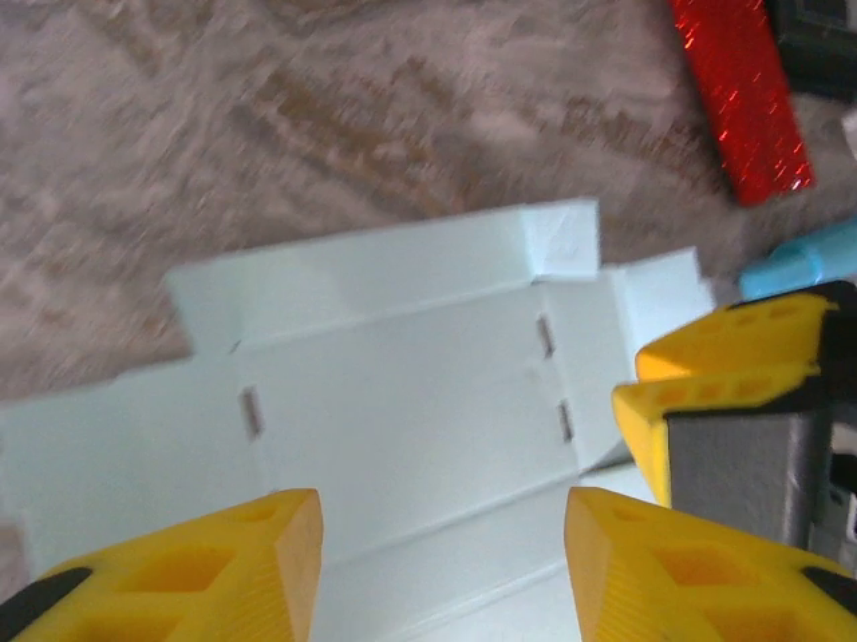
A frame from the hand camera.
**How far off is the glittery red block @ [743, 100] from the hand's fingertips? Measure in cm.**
29.9 cm

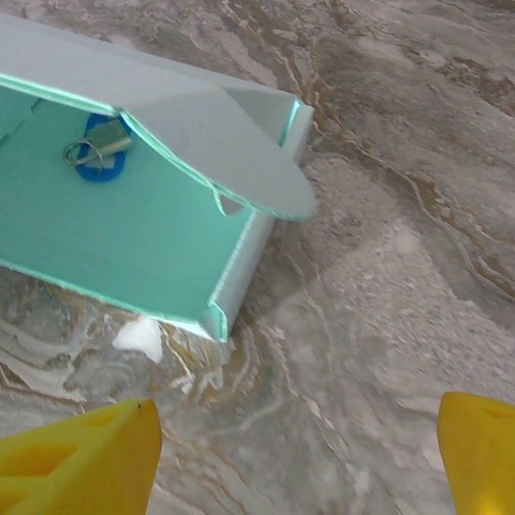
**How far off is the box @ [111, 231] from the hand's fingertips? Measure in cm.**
14.3 cm

